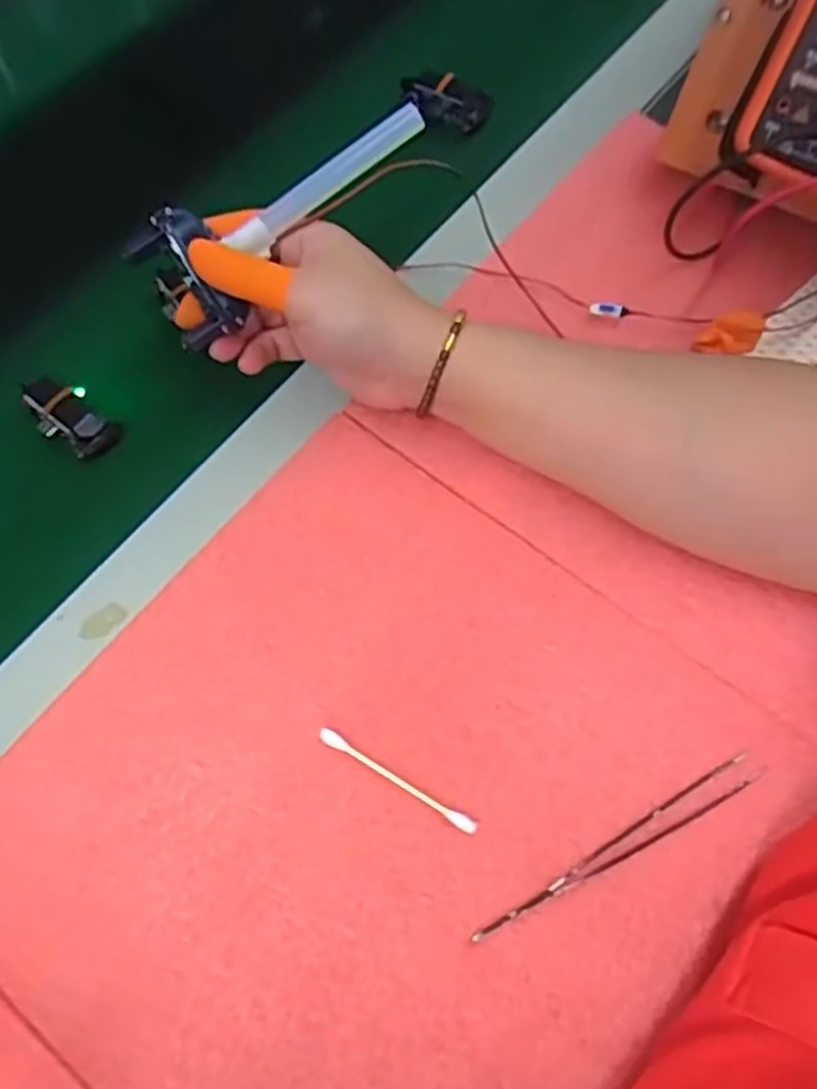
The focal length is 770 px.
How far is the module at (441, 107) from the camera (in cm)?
47.4
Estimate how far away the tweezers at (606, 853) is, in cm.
30.5
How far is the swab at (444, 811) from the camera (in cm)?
31.4
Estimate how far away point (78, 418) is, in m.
0.381
